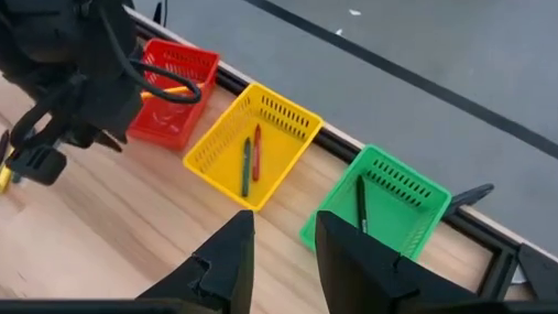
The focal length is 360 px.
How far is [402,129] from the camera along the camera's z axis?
1.505 m

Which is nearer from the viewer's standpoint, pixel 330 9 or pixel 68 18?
pixel 68 18

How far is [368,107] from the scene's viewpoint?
1.551m

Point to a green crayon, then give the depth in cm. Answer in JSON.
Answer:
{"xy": [245, 169], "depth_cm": 48.1}

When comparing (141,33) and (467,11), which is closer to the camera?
(141,33)

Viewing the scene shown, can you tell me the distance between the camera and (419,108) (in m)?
1.565

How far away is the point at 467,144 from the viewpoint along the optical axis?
148.5 centimetres

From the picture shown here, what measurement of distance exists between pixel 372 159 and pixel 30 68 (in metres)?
0.377

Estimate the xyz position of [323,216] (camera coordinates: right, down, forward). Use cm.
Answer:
(1.3, 1.7, 10.4)

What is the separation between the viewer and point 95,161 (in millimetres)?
483

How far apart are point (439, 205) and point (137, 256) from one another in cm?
36.4

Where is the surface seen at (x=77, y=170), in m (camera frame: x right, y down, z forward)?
(-0.279, 0.018, 0.475)

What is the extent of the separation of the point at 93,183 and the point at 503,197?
142.6cm

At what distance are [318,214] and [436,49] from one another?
186.8 cm

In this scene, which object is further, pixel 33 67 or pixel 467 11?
pixel 467 11

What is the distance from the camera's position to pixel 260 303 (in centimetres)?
40.5

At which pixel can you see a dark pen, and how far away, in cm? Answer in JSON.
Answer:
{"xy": [361, 202], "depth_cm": 46.5}

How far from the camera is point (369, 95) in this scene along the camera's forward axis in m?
1.586

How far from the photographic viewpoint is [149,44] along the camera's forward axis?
20.84 inches
